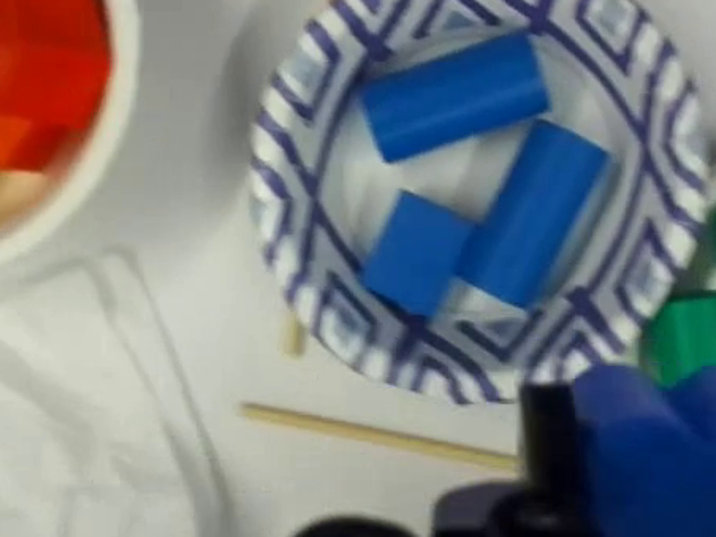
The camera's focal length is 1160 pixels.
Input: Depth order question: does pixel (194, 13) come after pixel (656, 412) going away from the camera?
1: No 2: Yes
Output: 2
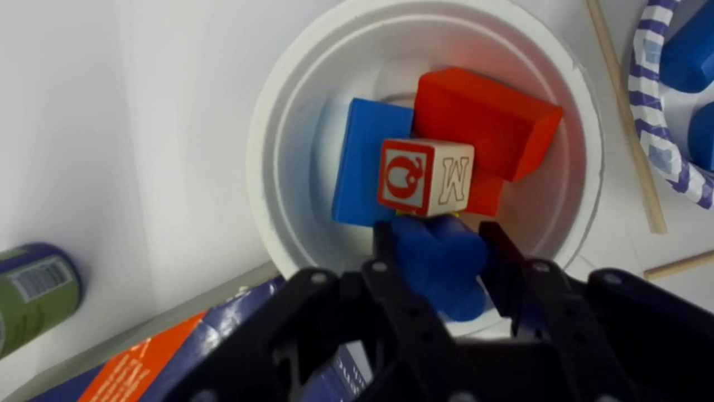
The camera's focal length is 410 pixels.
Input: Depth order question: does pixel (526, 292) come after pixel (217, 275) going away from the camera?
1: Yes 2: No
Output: 2
